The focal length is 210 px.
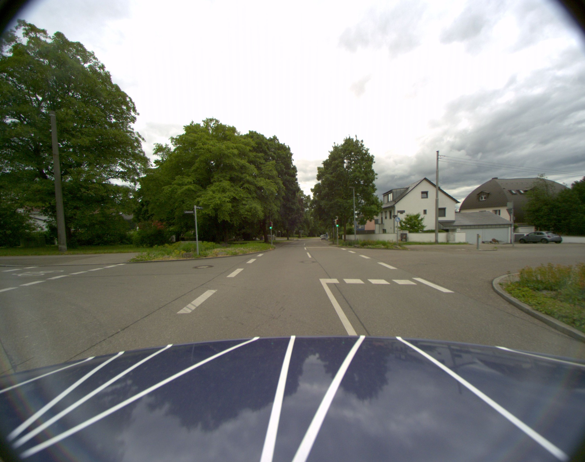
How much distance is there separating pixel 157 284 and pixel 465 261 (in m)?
13.9

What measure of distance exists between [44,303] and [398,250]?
1845cm

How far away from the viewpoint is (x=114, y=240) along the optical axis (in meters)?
25.0

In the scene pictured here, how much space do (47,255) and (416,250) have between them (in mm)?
25935

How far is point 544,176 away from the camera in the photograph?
29.9 metres

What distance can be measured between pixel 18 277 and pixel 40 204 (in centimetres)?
1297

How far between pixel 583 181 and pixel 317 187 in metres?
35.8

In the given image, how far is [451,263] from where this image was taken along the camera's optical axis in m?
10.2

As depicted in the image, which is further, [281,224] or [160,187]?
[281,224]

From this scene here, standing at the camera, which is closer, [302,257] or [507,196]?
[302,257]

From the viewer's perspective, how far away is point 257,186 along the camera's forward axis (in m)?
22.9

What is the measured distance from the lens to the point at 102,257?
44.0ft

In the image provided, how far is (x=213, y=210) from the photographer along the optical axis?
1802 centimetres

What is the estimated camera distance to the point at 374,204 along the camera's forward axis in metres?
26.6

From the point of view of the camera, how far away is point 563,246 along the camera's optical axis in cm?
2021

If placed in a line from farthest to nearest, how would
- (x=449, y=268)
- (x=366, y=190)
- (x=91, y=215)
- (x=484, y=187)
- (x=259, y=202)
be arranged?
(x=484, y=187)
(x=366, y=190)
(x=259, y=202)
(x=91, y=215)
(x=449, y=268)

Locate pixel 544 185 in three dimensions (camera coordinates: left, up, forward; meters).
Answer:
(-35.57, 6.81, 29.09)

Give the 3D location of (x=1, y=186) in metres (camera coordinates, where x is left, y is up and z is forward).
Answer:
(17.96, 2.90, 12.63)

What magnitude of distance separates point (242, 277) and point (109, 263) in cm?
854

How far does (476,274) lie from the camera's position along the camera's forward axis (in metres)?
7.95

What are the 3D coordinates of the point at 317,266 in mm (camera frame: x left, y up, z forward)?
(-1131, -1554, 9713)

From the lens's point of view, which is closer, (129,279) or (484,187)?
(129,279)

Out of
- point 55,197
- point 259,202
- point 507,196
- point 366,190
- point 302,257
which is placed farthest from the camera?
point 507,196
